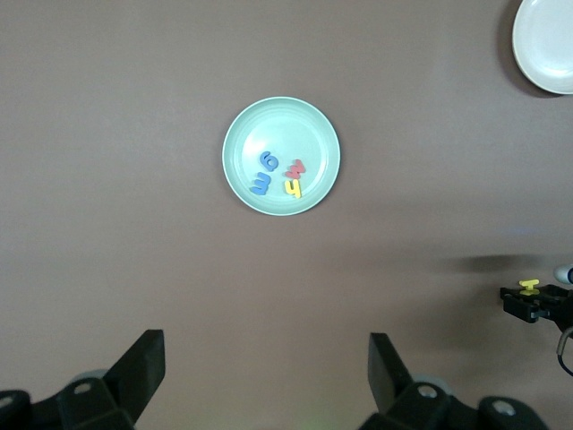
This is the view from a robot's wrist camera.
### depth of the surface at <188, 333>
66.3 cm

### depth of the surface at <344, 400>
68.6 cm

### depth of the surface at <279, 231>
63.2 cm

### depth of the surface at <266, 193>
61.4 cm

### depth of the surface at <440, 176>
61.7 cm

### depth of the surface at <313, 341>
66.6 cm

